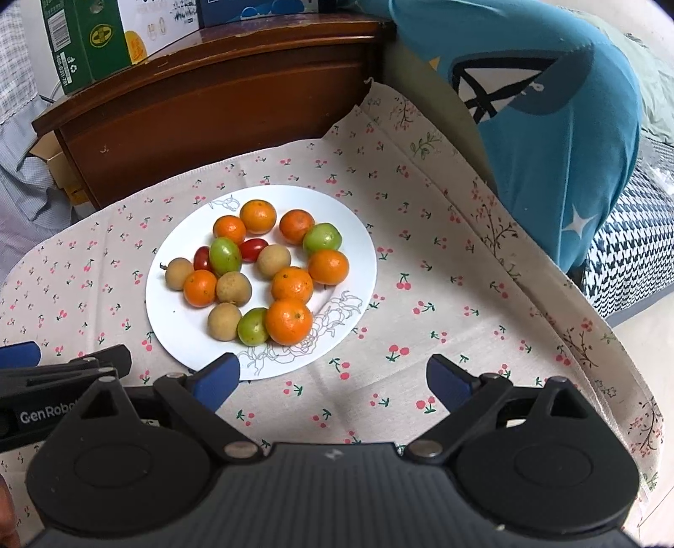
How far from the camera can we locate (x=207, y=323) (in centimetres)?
22.1

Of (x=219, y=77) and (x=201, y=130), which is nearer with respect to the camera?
(x=219, y=77)

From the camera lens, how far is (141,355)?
0.225m

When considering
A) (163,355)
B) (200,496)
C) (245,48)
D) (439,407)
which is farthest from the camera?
(245,48)

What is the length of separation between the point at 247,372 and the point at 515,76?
274 mm

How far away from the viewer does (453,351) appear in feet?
0.715

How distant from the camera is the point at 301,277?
0.760 feet

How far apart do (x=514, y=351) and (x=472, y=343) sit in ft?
0.127

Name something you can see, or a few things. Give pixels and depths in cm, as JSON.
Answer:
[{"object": "cherry-print cloth", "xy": [442, 295], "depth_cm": 25.2}]

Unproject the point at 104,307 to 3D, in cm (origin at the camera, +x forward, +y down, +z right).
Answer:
(25.1, 2.4, -22.7)

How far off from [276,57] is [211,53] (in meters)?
0.078

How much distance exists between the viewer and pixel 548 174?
0.503 feet

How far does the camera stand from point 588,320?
0.170 meters

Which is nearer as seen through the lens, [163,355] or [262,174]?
[163,355]

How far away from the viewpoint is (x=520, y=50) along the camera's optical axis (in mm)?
133

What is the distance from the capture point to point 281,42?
27.3 cm

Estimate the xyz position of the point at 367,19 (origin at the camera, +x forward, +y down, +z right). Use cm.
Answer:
(27.9, -32.2, 4.1)

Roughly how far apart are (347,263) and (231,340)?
10.6cm
